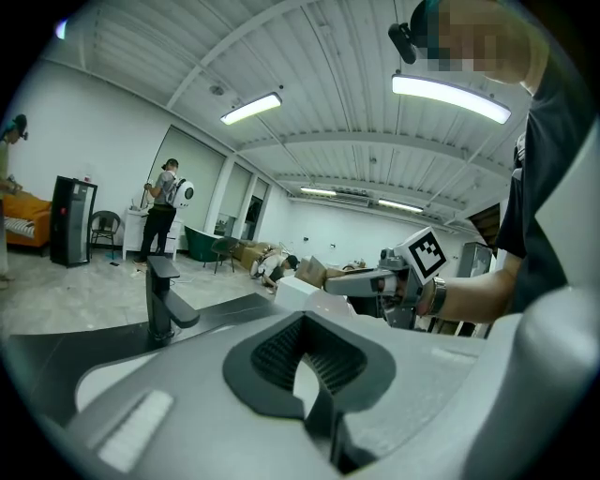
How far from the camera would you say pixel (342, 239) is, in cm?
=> 447.8
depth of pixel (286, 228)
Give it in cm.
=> 513.3
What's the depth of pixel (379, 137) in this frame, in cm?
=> 167.9
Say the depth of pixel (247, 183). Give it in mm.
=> 3928
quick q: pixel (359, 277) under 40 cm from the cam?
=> Yes
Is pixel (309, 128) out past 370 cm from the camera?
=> No
